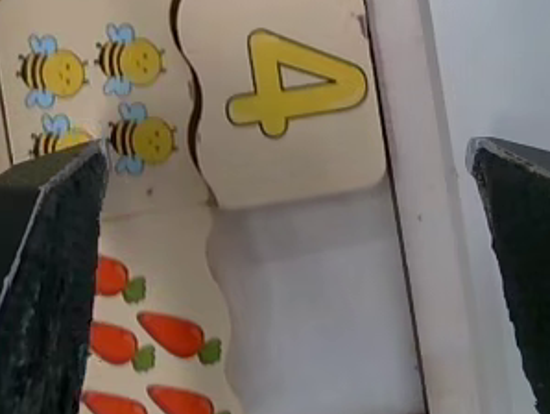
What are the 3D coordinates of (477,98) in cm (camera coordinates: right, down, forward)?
(3.1, -1.7, 11.5)

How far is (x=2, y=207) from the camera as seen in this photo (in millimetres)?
81

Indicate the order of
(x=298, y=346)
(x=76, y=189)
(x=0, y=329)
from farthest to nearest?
1. (x=298, y=346)
2. (x=76, y=189)
3. (x=0, y=329)

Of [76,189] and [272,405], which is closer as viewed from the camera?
[76,189]

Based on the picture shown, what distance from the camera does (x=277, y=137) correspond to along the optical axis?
10.9 centimetres

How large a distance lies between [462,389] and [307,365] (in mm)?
26

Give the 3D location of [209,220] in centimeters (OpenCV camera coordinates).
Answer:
(-1.0, 0.2, 11.1)

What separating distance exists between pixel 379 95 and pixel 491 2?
0.023 metres

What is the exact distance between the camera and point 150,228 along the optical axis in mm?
110

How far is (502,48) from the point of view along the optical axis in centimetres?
11.4

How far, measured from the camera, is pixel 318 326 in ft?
0.384

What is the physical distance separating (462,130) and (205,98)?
0.040m

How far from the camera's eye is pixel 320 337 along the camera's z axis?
0.385ft

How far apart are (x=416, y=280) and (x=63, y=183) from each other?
5.7cm

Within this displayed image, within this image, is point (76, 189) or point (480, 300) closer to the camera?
point (76, 189)

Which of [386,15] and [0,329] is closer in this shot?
[0,329]

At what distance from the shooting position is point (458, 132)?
4.53 inches

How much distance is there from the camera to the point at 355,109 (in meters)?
0.110

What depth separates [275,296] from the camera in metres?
0.115

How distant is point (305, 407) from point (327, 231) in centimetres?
2.8

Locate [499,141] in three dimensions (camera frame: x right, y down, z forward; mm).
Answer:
(34, -10, 113)

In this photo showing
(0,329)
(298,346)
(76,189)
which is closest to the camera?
(0,329)
